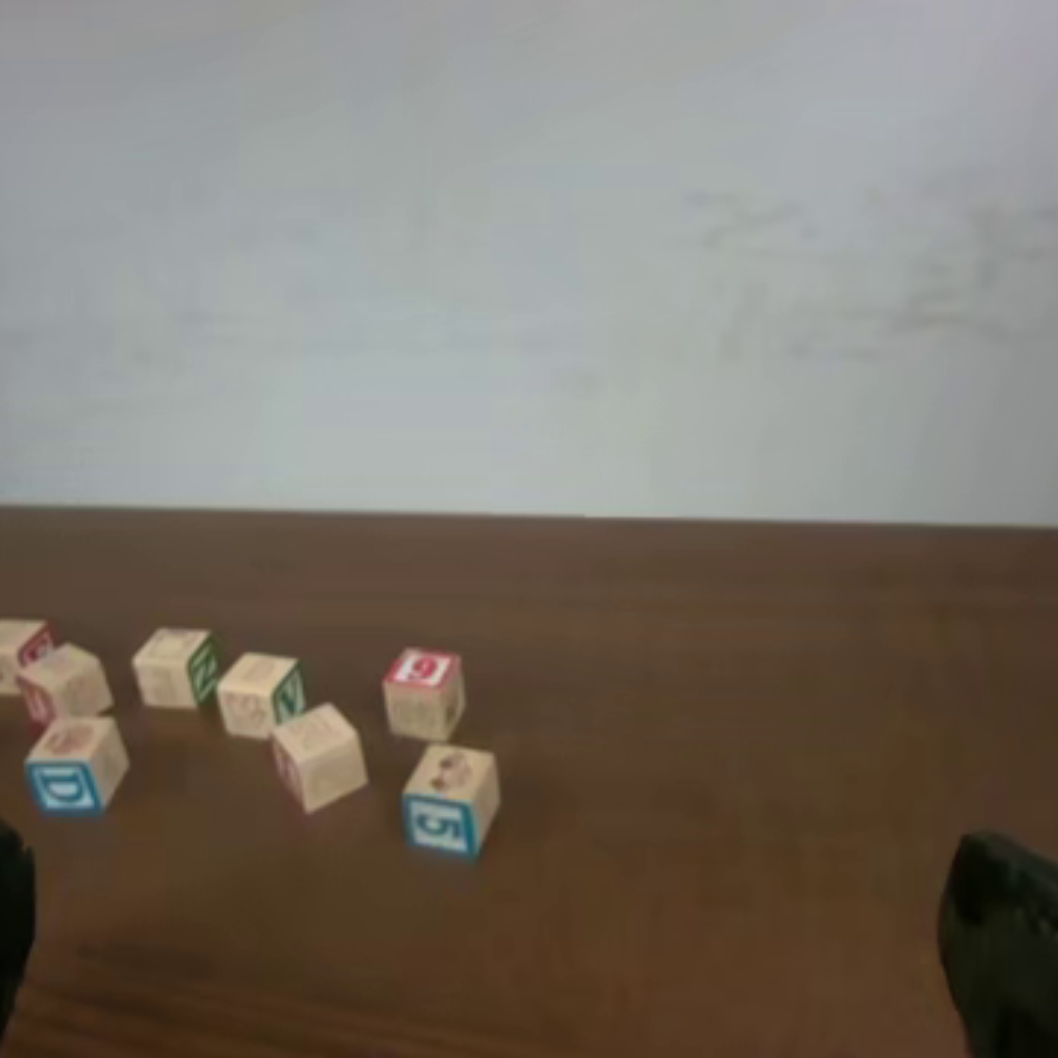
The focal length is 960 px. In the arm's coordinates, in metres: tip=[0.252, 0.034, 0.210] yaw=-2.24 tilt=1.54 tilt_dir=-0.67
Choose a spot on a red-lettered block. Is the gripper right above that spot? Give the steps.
Red-lettered block: at (318, 756)
Where the gripper would land: below the picture
Error right in the picture ≈ -0.088 m
Error up in the picture ≈ 0.256 m
Picture right, in the arm's axes = (cos(yaw), sin(yaw)) = (cos(-2.24), sin(-2.24)) = (-0.620, -0.784)
Picture up, in the arm's axes = (-sin(yaw), cos(yaw)) = (0.784, -0.620)
Move = error right · picture right + error up · picture up = -0.088 · (-0.620, -0.784) + 0.256 · (0.784, -0.620) = (0.255, -0.090) m
Target = tip + move = (0.252, 0.034) + (0.255, -0.090) = (0.507, -0.056) m
Length of the move = √(0.255² + (-0.090)²) = 0.270 m
Lined up (within 0.02 m)? 0.270 ≥ 0.02, so no
